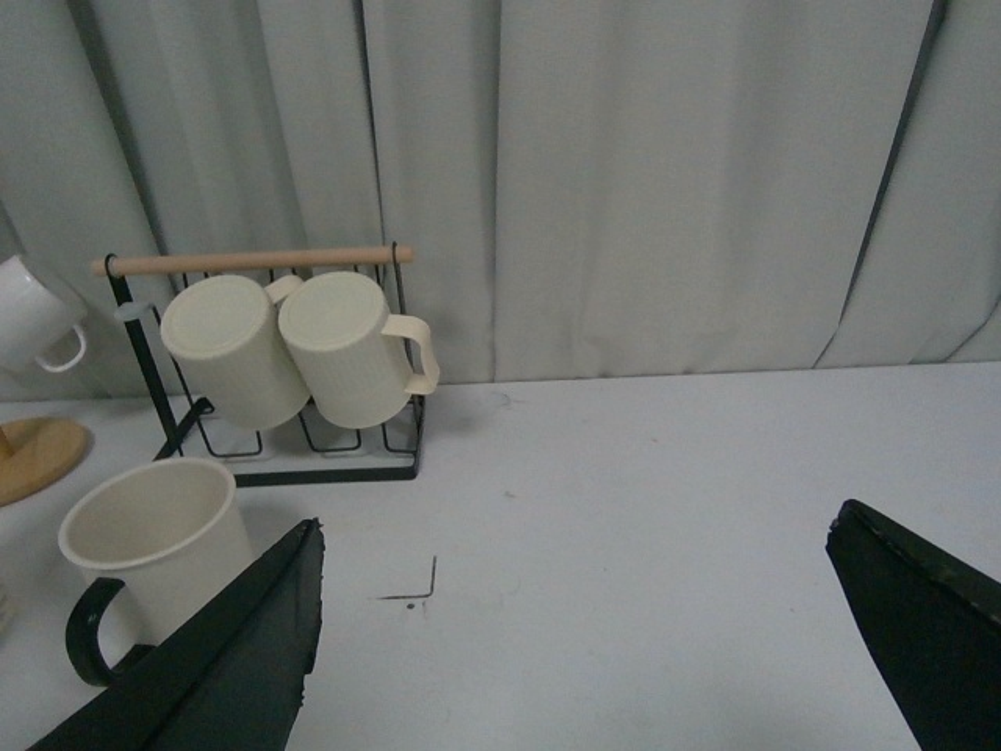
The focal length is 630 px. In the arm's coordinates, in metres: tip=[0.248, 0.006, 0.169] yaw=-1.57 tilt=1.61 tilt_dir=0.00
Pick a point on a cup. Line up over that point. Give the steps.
Cup: pixel (341, 335)
Where the gripper would land: below the image
Error right in the image ≈ -0.118 m
Error up in the image ≈ 0.307 m
Image right, in the arm's axes = (cos(yaw), sin(yaw)) = (cos(-1.57), sin(-1.57)) = (0.001, -1.000)
Image up, in the arm's axes = (-sin(yaw), cos(yaw)) = (1.000, 0.001)
Move = error right * image right + error up * image up = -0.118 * (0.001, -1.000) + 0.307 * (1.000, 0.001) = (0.307, 0.118) m
Target = tip + move = (0.248, 0.006) + (0.307, 0.118) = (0.555, 0.124) m
Distance to move = sqrt(0.307^2 + 0.118^2) = 0.329 m
Lined up already (within 0.02 m)? 0.329 >= 0.02, so no
